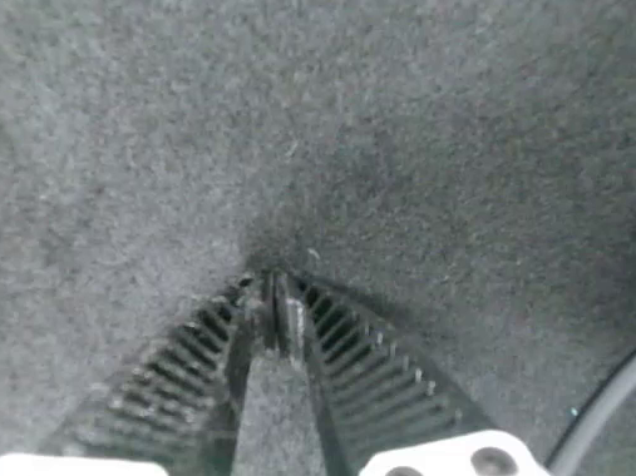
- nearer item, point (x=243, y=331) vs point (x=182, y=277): point (x=243, y=331)
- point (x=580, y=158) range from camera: 12.6cm
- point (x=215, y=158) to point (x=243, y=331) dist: 4.0cm
